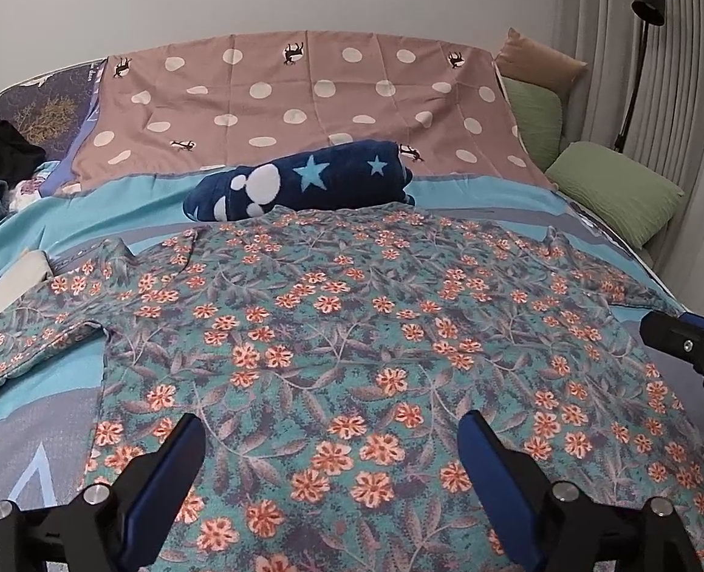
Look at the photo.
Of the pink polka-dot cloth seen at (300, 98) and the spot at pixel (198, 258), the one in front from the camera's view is the spot at pixel (198, 258).
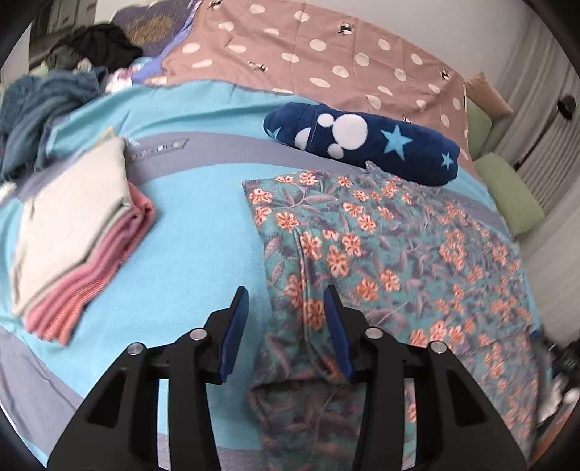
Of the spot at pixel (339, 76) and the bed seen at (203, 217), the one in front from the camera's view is the bed seen at (203, 217).
